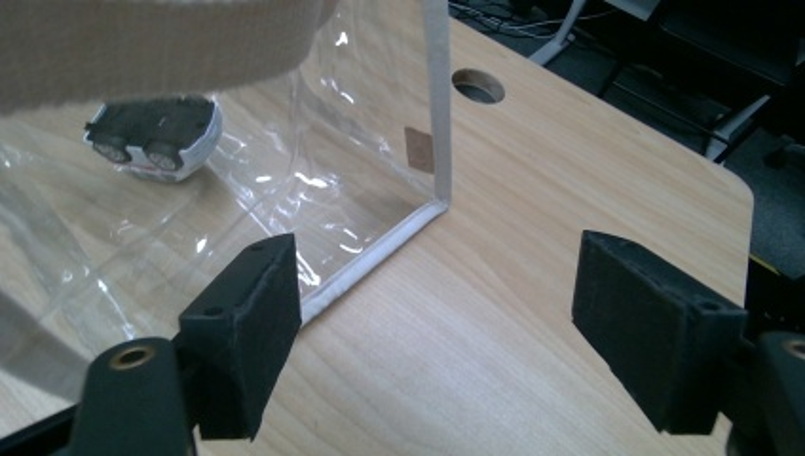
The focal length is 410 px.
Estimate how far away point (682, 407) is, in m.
0.069
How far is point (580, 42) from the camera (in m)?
1.802
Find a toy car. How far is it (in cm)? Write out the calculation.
Location: (154, 135)
Edges: (94, 146), (219, 135)
Span in pixels = sqrt((219 - 94)^2 + (146 - 135)^2) = 125 px
True span: about 6.0 cm
Depth = focal length * true span / span in pixels = 410 * 6.0 / 125 = 19.7 cm
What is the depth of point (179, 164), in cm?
20.4
